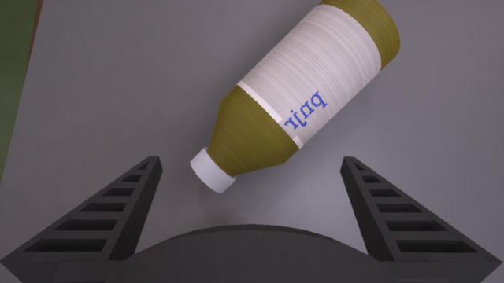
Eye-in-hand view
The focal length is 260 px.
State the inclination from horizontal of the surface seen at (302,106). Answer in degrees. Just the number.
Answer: 19
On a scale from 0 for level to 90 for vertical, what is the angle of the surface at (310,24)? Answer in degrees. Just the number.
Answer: 46
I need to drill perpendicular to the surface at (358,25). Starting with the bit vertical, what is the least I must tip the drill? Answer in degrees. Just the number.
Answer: 3
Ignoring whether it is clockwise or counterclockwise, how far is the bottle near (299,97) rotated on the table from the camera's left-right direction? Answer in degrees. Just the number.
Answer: 44
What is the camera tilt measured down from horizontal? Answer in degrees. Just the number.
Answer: 87
